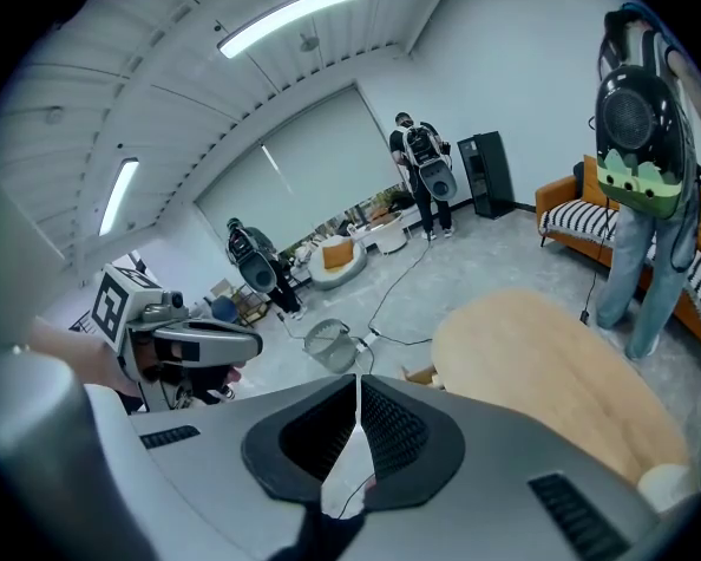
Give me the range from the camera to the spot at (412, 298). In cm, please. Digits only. 151
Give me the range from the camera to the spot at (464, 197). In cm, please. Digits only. 257
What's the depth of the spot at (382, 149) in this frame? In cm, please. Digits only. 246
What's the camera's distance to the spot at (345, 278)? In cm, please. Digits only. 245
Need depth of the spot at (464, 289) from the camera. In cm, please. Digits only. 126
